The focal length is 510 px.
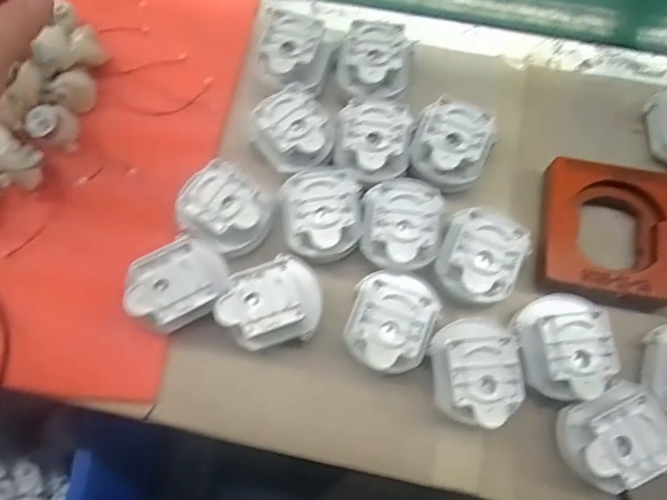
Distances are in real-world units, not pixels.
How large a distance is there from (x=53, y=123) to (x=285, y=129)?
0.610ft

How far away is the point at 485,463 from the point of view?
36.1cm

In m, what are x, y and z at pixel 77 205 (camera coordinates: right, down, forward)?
(-0.205, -0.035, 0.411)

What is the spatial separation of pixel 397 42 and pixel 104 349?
323 mm

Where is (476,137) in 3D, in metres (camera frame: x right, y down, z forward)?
(0.105, -0.082, 0.376)

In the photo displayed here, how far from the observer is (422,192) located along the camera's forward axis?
368 mm

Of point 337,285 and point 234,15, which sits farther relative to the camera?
point 234,15

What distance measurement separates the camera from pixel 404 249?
1.169 ft

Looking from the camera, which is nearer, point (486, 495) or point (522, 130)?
point (486, 495)

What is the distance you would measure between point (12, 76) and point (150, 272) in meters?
0.21

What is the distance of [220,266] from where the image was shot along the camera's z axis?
37.2 centimetres

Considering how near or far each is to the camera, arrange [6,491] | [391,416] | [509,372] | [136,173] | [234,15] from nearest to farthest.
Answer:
[509,372], [391,416], [136,173], [234,15], [6,491]

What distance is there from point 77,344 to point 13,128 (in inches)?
7.03

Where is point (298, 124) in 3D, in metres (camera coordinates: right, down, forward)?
(-0.026, -0.094, 0.384)

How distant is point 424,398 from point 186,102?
301mm

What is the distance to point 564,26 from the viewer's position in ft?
1.53

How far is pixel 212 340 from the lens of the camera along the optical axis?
37.7cm

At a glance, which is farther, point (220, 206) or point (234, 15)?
point (234, 15)

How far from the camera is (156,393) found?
374 millimetres

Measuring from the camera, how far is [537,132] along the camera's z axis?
43.2 centimetres

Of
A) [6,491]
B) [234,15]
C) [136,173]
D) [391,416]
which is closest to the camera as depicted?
[391,416]

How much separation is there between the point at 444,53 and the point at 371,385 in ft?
0.96

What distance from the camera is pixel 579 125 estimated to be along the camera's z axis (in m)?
0.43
